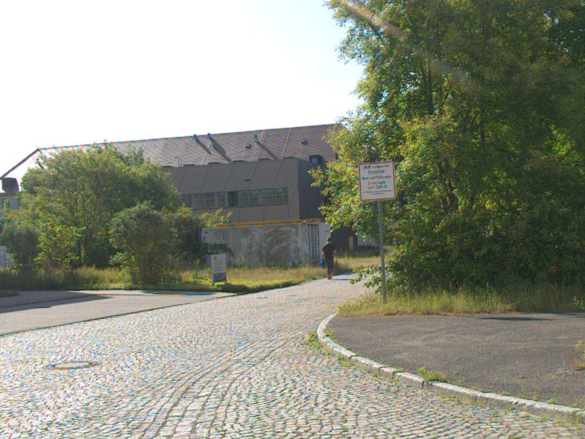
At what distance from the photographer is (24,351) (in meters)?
14.6

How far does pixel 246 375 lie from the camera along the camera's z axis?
35.3ft

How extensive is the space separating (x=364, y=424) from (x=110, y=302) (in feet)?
67.6

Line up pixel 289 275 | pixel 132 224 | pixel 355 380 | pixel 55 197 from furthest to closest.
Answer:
pixel 55 197
pixel 289 275
pixel 132 224
pixel 355 380

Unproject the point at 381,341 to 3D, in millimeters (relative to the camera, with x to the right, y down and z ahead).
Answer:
(1280, 1677, 12774)

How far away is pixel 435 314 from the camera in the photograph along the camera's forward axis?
1696 cm

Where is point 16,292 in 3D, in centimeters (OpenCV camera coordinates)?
(-965, 244, 3137)

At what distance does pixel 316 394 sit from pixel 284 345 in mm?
4596

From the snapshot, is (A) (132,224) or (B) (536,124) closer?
(B) (536,124)

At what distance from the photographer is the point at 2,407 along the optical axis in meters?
9.31

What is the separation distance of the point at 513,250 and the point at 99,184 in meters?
33.6

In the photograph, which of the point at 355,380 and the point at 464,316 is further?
the point at 464,316

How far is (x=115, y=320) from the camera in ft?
67.2

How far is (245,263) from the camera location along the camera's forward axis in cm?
4747

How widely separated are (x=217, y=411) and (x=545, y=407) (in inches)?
124

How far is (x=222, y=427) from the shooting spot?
7.87 meters

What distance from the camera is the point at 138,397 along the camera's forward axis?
31.3 ft

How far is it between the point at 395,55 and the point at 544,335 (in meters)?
9.14

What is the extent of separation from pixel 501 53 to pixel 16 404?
13.1 meters

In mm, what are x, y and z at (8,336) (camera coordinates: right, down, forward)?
(-5610, 2210, 17673)

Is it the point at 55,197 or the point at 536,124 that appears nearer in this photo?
the point at 536,124

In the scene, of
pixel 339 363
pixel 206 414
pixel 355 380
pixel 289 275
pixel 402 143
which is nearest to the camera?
pixel 206 414

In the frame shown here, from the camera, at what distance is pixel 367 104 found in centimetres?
2229
